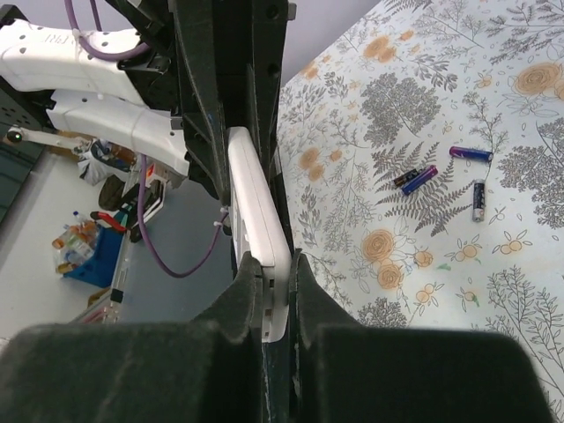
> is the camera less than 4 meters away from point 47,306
yes
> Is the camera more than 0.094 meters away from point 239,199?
yes
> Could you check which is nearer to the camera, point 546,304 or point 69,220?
point 546,304
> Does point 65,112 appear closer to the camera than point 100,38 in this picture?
no
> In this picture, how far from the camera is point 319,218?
0.476 meters
